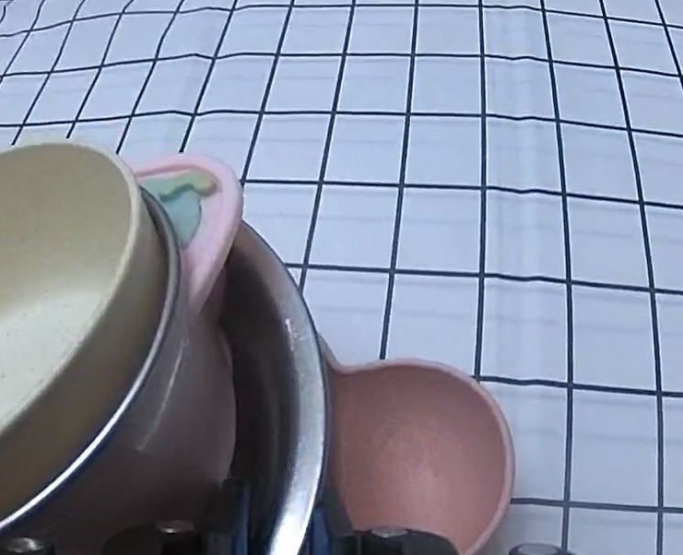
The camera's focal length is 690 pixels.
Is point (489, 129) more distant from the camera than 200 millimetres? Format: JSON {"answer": true}
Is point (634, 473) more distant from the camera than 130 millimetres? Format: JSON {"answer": true}
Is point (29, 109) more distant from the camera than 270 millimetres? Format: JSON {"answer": true}
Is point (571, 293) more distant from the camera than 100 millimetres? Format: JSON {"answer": true}
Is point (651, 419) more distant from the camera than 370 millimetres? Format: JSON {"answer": false}
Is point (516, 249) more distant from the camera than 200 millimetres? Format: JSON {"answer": true}
